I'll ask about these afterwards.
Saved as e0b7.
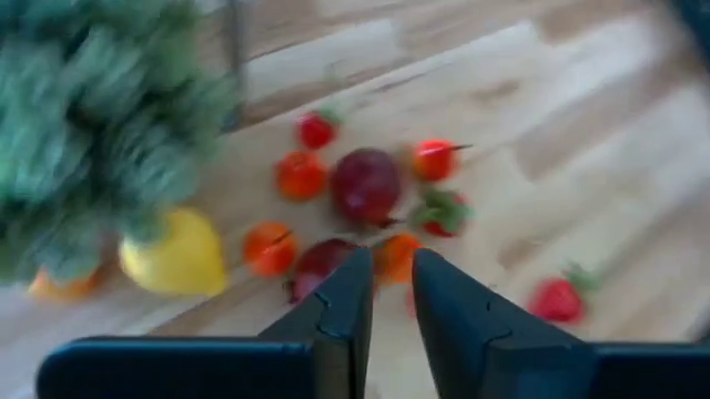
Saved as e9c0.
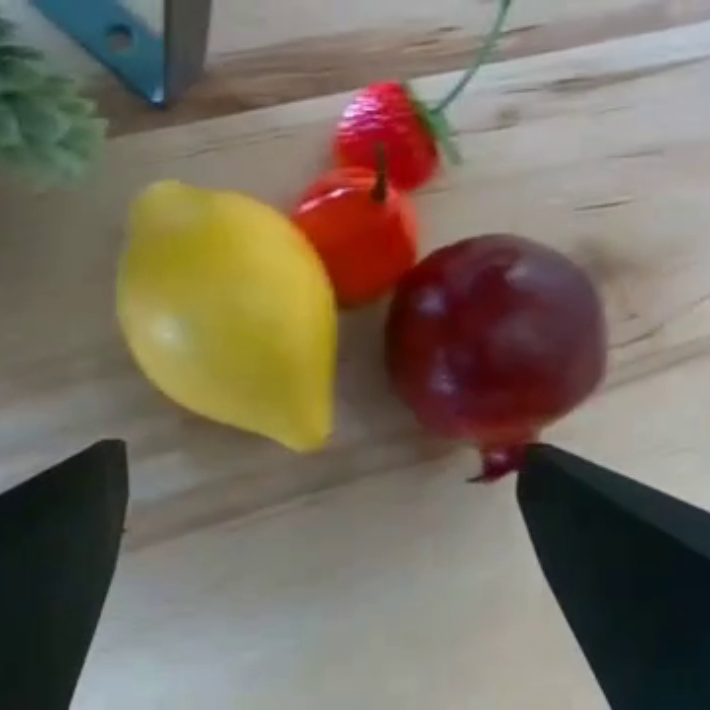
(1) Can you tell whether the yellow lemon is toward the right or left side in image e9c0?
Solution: left
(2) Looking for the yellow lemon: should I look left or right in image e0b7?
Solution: left
